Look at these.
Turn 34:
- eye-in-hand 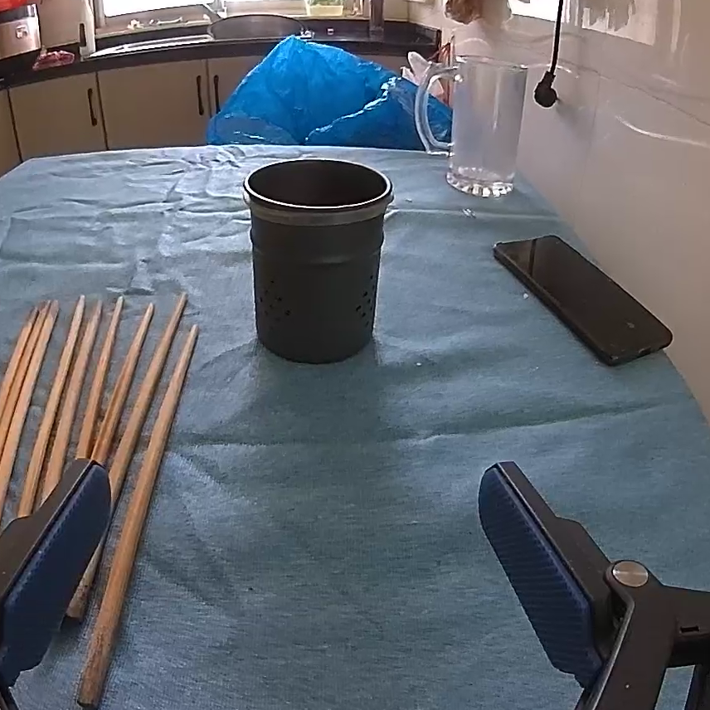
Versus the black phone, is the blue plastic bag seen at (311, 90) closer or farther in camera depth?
farther
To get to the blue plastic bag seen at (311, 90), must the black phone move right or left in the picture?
left
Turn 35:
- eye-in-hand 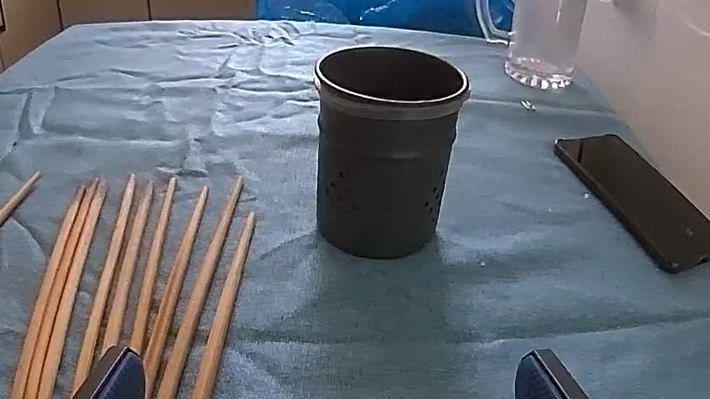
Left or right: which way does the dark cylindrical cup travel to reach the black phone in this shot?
right
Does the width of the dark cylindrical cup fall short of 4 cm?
no
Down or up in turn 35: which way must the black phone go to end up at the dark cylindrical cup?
up
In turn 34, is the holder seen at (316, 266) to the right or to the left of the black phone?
left
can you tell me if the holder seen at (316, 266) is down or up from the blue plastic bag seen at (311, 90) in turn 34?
down
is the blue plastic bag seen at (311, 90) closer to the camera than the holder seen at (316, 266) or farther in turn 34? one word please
farther
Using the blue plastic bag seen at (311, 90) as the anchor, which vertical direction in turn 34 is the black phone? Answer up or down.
down
